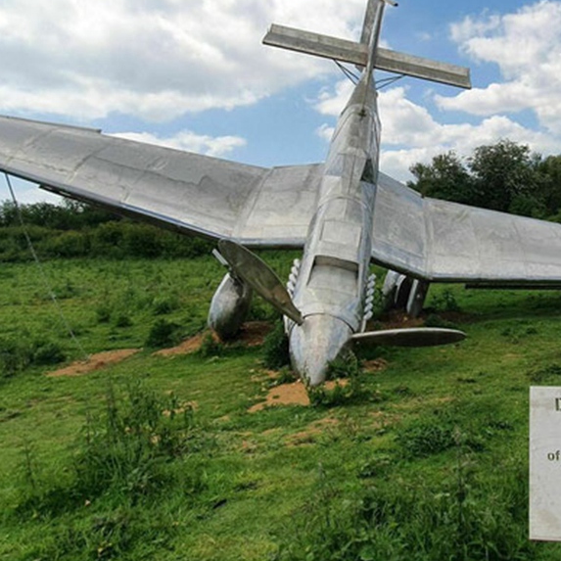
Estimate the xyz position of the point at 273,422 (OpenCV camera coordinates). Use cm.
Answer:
(-8, 182, 799)

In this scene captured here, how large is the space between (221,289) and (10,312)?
1208 centimetres

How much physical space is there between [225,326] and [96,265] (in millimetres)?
24697

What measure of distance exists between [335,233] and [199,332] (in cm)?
566

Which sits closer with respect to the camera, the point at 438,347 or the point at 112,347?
the point at 438,347

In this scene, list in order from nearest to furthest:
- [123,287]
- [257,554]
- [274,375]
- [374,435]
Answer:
[257,554], [374,435], [274,375], [123,287]

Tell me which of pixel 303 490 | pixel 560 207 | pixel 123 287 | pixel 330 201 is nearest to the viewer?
pixel 303 490

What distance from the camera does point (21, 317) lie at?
21.4 meters

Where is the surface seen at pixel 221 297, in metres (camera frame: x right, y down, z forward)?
(-1.32, 0.36, 13.87)

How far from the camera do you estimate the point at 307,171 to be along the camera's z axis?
17697 millimetres

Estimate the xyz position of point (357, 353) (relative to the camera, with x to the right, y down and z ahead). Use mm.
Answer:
(1408, 1324, 11054)

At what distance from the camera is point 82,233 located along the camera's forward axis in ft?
144

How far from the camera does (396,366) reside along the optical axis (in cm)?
1070

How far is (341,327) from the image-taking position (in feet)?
32.9

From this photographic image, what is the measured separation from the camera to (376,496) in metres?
4.41

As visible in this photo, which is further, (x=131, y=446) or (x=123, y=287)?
(x=123, y=287)

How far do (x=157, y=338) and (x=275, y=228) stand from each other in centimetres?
393

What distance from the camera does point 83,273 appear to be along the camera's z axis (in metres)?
33.1

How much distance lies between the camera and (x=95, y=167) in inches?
586

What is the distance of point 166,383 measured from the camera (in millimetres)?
11014

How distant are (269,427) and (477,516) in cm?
415

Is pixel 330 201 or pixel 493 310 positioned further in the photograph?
pixel 493 310

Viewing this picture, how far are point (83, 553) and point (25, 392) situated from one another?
25.1ft
